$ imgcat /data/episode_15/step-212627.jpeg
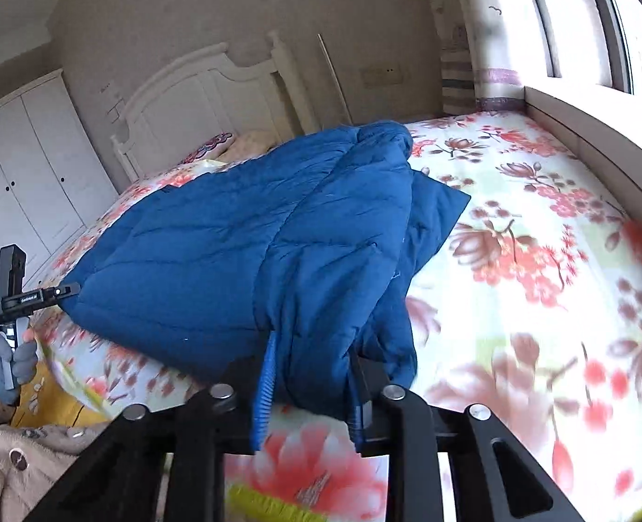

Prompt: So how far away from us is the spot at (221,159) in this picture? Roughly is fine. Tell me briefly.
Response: Estimated at 1.14 metres.

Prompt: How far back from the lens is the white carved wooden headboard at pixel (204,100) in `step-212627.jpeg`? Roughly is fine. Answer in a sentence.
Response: I'd say 1.27 metres.

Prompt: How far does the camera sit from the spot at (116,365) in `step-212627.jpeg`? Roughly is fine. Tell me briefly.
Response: About 0.22 metres.

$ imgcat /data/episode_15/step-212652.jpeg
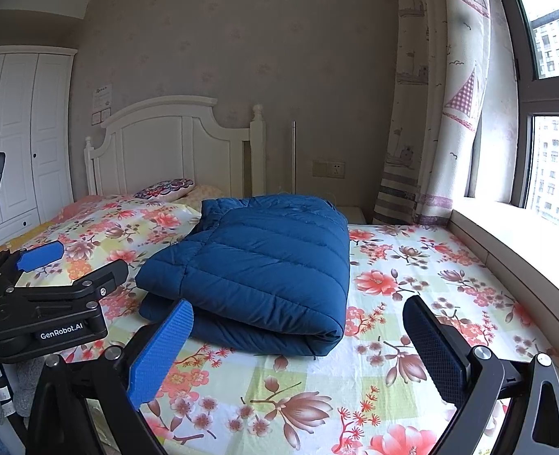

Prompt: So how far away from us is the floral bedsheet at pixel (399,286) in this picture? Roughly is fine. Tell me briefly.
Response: About 0.38 metres.

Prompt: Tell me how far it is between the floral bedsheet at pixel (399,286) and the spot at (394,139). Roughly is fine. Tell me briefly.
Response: Best guess: 0.82 metres.

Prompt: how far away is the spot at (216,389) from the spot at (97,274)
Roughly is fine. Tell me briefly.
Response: 0.17 metres or so.

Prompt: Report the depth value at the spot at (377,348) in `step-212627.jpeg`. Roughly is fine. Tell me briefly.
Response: About 0.13 metres from the camera.

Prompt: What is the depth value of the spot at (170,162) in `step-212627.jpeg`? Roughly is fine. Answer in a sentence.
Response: It's about 1.62 metres away.

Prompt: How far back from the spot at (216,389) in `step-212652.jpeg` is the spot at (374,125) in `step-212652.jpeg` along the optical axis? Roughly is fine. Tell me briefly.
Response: Around 0.98 metres deeper.

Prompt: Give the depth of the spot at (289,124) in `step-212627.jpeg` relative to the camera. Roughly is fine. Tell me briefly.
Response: Close to 1.27 metres.

